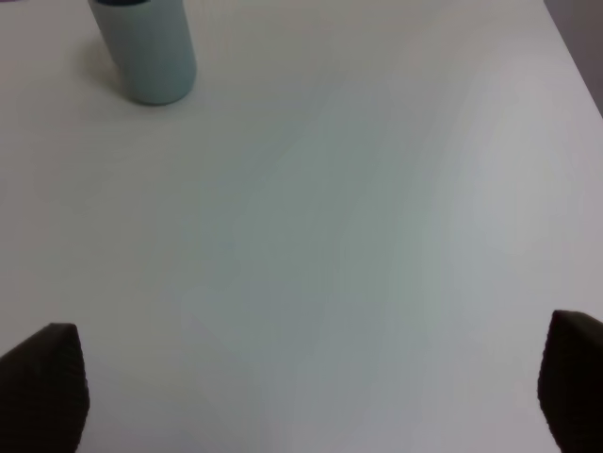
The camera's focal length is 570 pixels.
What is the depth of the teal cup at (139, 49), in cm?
43.8
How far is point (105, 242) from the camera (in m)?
0.404
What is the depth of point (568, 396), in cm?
11.3
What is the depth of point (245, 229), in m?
0.414
